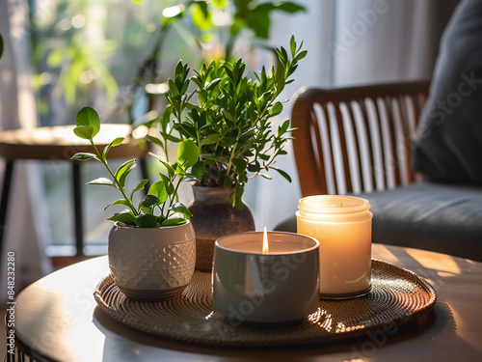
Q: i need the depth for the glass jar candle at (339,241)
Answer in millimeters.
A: 938
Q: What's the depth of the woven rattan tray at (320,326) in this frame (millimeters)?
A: 853
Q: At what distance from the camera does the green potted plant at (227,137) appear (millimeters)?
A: 922
